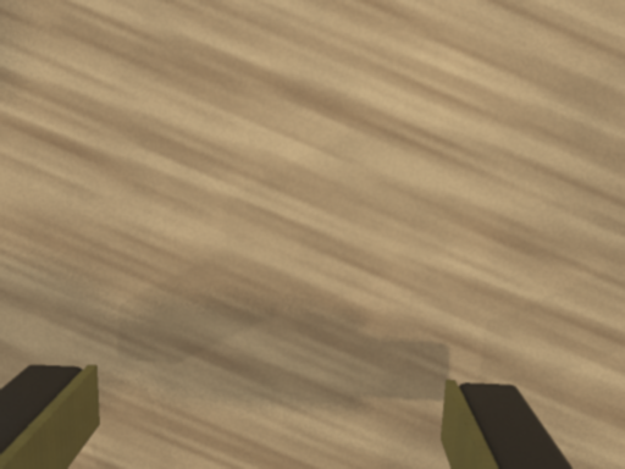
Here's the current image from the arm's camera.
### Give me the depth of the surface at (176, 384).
0.144 m

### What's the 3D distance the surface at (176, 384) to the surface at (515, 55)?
0.113 m

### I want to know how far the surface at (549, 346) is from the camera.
0.139 m

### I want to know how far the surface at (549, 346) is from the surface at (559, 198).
0.036 m

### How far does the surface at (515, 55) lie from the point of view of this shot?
0.131 m

